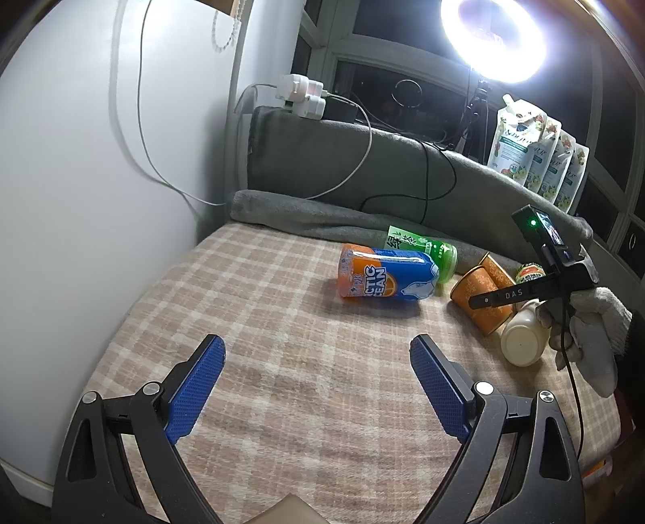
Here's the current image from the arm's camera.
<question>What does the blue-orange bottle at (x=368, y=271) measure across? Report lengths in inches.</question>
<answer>2.2 inches, roughly.</answer>
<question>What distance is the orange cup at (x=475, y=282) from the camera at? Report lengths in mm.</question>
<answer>293 millimeters from the camera.</answer>
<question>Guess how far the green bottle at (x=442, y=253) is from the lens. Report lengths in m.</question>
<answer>0.333 meters from the camera.</answer>
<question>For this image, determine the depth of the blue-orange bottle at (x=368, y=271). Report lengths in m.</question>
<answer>Somewhere near 0.273 meters.</answer>
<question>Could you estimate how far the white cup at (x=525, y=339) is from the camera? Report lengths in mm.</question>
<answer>Depth: 221 millimeters.</answer>
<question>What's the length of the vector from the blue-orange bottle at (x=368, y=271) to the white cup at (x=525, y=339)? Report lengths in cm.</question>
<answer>22.6 centimeters</answer>
